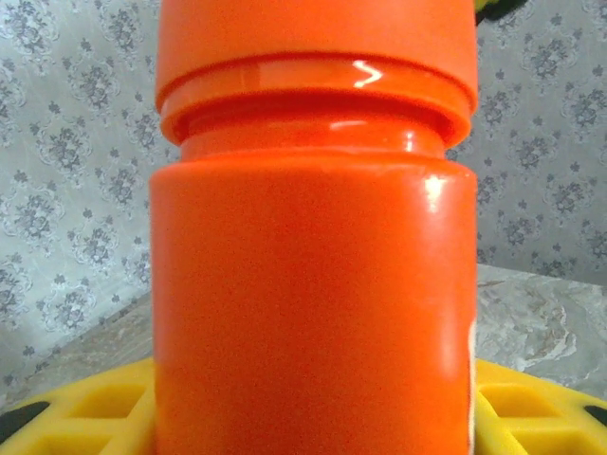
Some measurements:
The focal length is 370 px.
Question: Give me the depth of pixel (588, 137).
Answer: 51.7 centimeters.

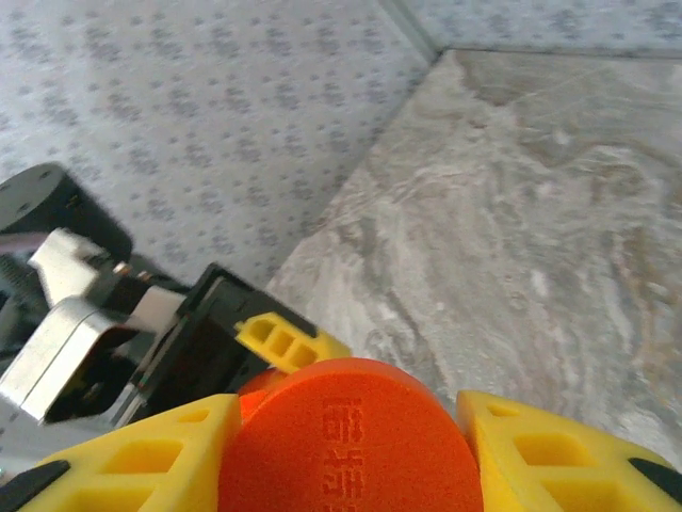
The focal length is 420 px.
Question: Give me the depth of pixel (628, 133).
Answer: 41.4 centimeters.

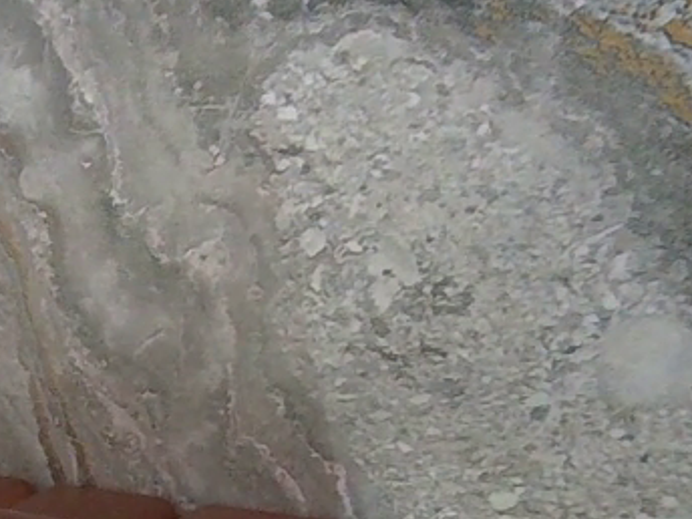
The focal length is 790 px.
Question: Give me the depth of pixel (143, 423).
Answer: 12.7 centimeters.

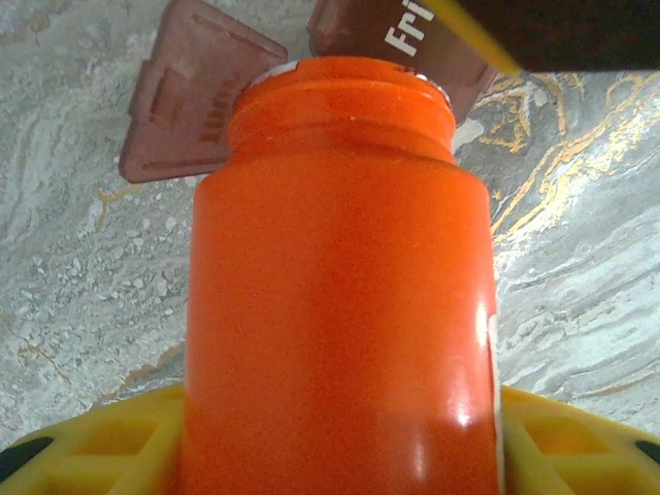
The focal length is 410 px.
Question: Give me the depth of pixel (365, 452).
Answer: 5.2 centimeters.

